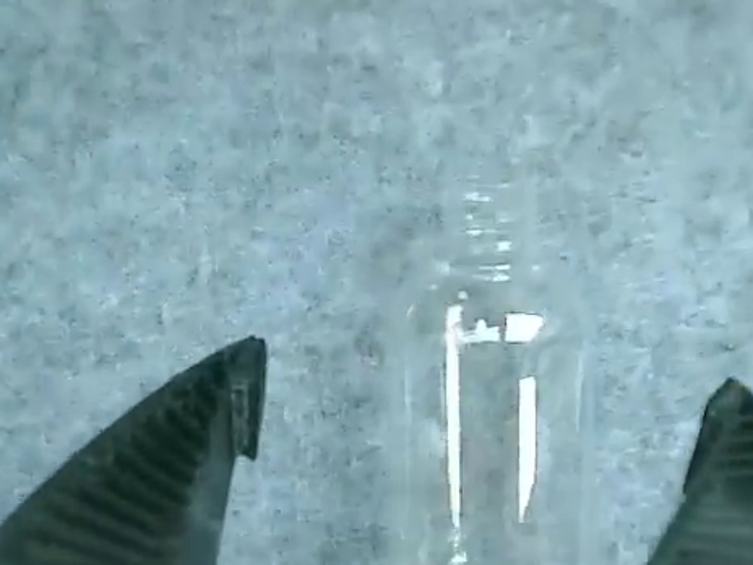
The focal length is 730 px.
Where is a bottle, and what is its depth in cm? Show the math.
Pixel: (492, 414)
Edges: (393, 393), (586, 392)
Size in the image = √((586 - 393)² + (393 - 392)²) = 193 px
Actual size ≈ 4.5 cm
Distance from the camera = focal length × actual size / size in the image = 730 × 4.5 / 193 = 17.0 cm
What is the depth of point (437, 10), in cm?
15.8
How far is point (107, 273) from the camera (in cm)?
16.1
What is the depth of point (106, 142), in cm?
15.7
